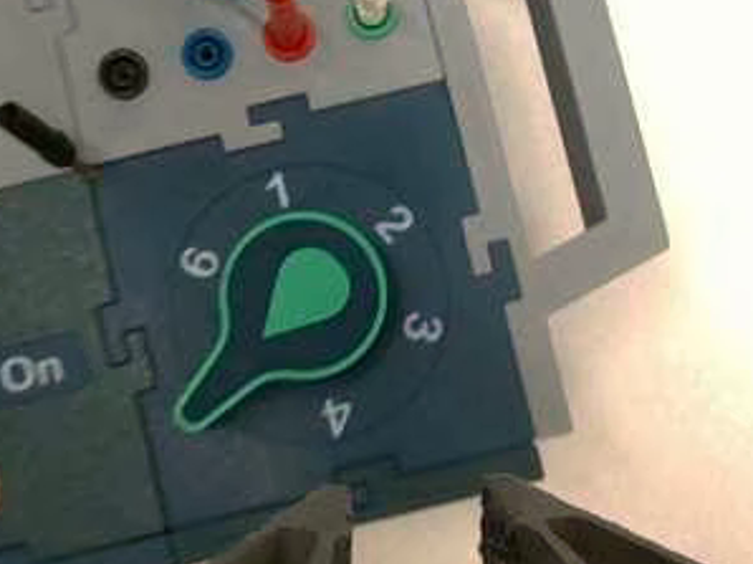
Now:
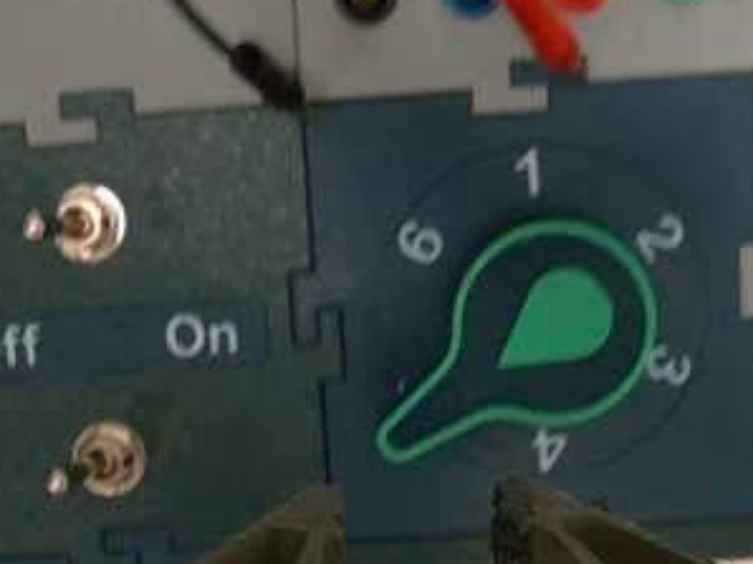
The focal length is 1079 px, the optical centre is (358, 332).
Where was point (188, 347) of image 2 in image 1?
[21, 383]
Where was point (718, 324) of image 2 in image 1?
[457, 287]
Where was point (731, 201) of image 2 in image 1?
[446, 184]
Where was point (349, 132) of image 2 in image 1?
[128, 184]
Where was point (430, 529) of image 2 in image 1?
[248, 506]
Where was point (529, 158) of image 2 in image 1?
[276, 179]
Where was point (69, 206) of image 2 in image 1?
out of view
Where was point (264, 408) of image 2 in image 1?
[92, 424]
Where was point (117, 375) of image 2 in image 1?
out of view
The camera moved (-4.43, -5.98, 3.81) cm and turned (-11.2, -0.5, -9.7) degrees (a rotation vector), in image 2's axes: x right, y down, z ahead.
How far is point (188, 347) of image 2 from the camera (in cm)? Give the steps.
Match in image 1: (21, 383)
Lens distortion: small
Without the rotation = (21, 383) rotated by (11.2, 0.5, 9.7) degrees = (40, 114)
Parallax in y = 114 - 347 = -233 px
Pixels from centre = 114 - 332 = -218 px
Depth = (focal length * move down - pixels from centre * move ahead) / parallax = (1079 * (-5.98) - (-218) * 3.81) / (-233) = (-6452.42 - (-830.58)) / (-233) = -5621.84 / (-233) = 24.1 cm
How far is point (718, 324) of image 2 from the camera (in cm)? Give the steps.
Match in image 1: (457, 287)
Lens distortion: small
Without the rotation = (457, 287) rotated by (11.2, 0.5, 9.7) degrees = (494, 91)
Parallax in y = 91 - 324 = -233 px
Pixels from centre = 91 - 332 = -241 px
Depth = (focal length * move down - pixels from centre * move ahead) / parallax = (1079 * (-5.98) - (-241) * 3.81) / (-233) = (-6452.42 - (-918.21)) / (-233) = -5534.21 / (-233) = 23.8 cm
